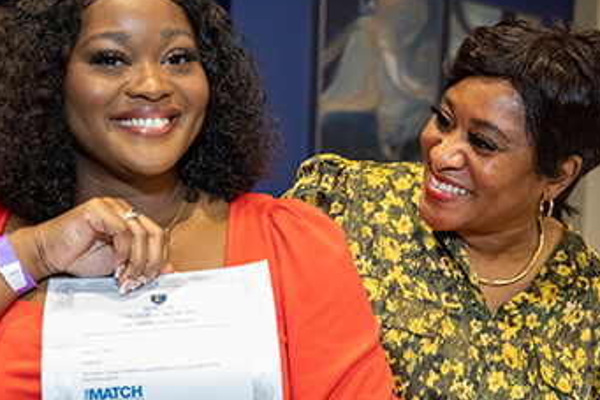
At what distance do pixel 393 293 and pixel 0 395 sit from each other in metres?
0.78

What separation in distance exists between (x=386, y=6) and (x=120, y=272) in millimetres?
4002

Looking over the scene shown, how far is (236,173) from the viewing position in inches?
46.2

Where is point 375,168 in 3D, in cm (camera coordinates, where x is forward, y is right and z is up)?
(164, 16, 7)

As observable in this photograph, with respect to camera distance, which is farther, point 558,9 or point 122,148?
point 558,9

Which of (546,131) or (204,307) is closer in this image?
(204,307)

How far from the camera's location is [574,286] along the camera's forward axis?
5.06ft

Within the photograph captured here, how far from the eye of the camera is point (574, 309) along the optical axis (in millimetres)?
1514

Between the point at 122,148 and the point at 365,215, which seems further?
the point at 365,215

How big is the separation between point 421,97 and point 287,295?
13.4ft

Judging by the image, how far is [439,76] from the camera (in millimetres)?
5092

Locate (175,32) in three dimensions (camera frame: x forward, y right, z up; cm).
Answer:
(103, -17, 23)

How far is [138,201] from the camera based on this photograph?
3.65ft

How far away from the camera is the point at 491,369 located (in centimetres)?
141

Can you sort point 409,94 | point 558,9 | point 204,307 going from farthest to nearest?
point 558,9, point 409,94, point 204,307

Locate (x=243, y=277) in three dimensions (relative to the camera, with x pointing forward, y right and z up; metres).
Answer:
(0.95, -0.07, -0.10)

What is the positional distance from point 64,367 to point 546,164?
3.41ft

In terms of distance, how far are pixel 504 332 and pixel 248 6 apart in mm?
2799

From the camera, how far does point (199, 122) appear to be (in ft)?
3.52

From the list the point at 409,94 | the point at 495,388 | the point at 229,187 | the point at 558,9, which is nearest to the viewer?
the point at 229,187

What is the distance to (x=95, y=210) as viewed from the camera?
94 centimetres

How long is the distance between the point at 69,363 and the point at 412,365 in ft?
2.30

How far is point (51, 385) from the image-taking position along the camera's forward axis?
2.76 ft
